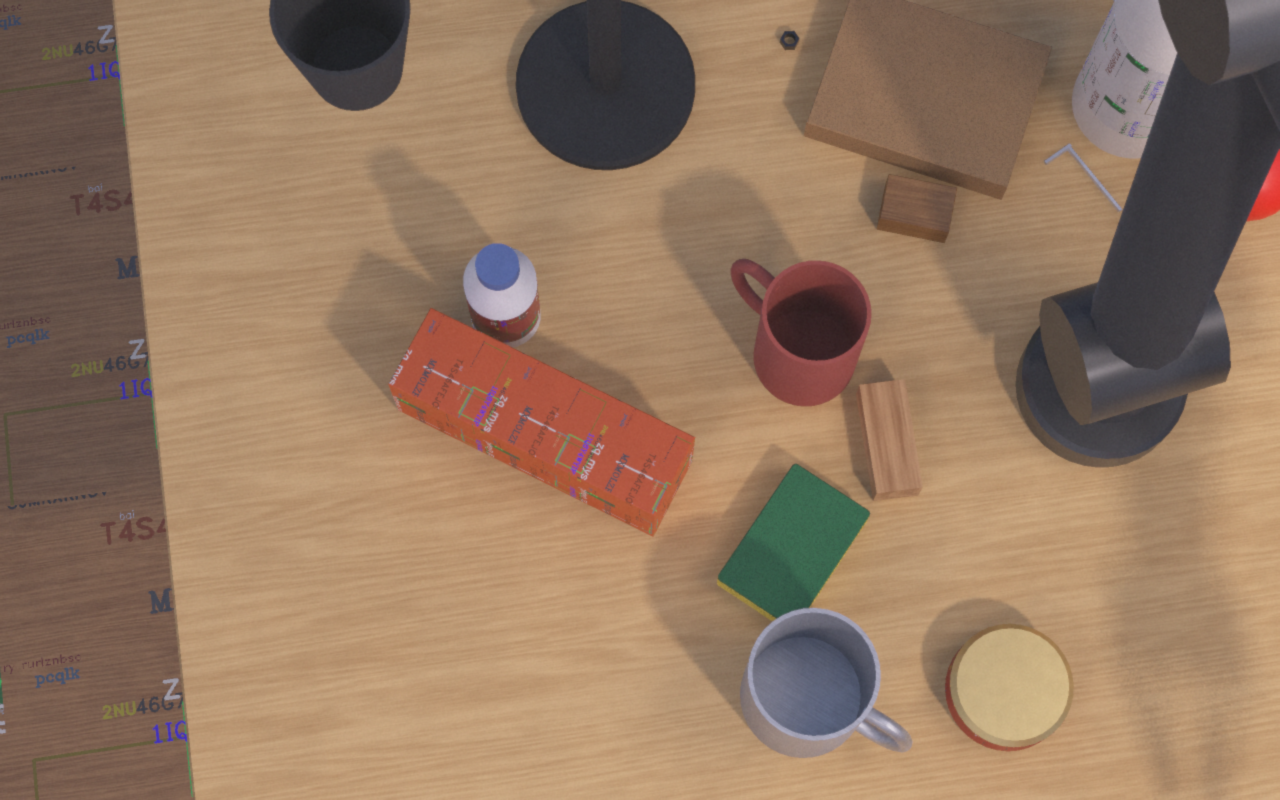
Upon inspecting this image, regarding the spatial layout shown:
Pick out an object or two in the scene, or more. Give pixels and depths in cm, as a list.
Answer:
- hex key (1086, 170): 169.0 cm
- block (916, 208): 165.9 cm

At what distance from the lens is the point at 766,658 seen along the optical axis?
1.594 m

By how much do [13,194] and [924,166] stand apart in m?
1.258

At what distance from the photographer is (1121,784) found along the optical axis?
1577 mm

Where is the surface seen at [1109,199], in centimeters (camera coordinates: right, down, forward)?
(34.8, -14.8, 168.5)

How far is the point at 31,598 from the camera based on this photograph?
7.957 ft

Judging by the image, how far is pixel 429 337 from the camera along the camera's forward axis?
5.188ft

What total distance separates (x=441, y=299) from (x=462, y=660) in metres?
0.266

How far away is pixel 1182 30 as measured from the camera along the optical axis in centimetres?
113.7

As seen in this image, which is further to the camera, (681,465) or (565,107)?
(565,107)

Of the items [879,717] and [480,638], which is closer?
[879,717]

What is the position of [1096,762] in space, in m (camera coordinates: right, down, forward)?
(0.317, 0.252, 1.581)

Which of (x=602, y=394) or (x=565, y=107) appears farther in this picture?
(x=565, y=107)

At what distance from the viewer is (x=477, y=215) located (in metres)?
1.682

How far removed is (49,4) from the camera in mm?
2603

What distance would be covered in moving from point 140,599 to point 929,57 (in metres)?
1.150

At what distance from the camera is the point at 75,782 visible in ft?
7.793

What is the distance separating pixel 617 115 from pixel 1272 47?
2.224 ft
